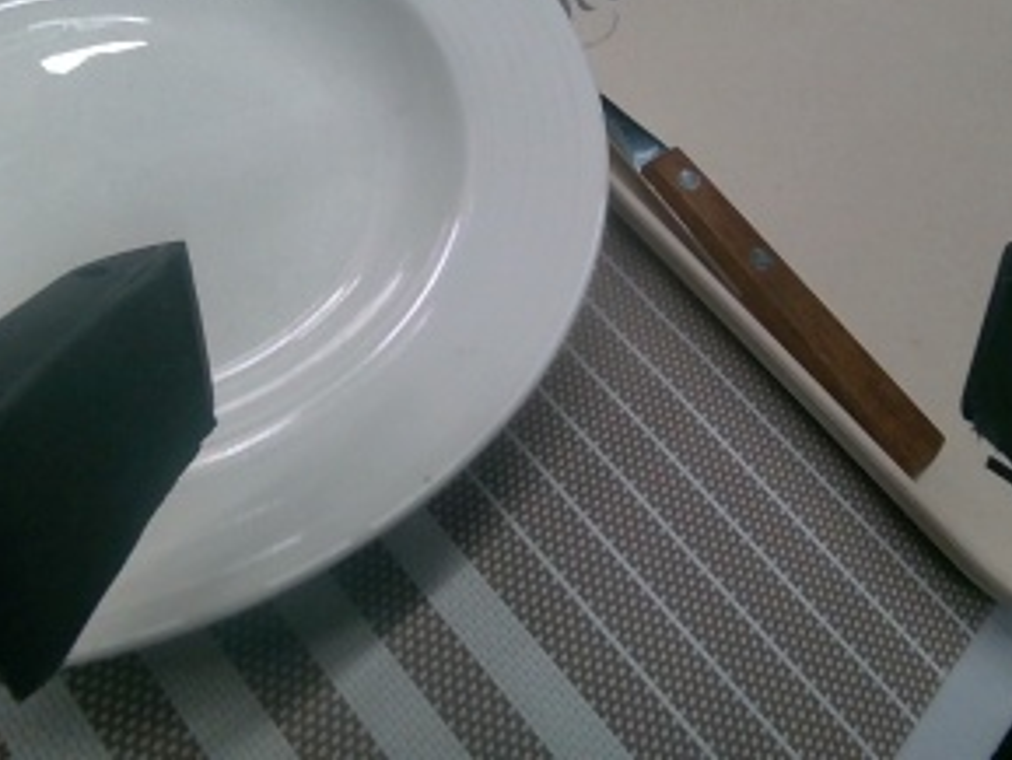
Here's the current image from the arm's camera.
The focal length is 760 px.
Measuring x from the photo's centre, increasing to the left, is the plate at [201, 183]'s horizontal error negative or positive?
positive

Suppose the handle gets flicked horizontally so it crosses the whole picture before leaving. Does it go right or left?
left

